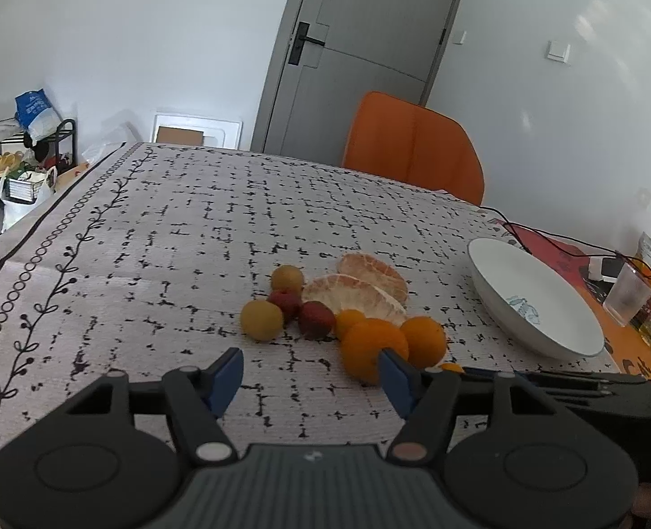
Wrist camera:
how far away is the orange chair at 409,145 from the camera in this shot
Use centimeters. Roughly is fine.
87cm
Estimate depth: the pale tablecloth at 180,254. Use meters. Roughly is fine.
0.25m
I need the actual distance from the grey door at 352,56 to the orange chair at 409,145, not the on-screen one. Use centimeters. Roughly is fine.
97cm
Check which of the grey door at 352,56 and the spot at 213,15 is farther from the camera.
The grey door at 352,56
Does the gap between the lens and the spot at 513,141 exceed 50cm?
Yes
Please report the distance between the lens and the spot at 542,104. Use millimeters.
943mm
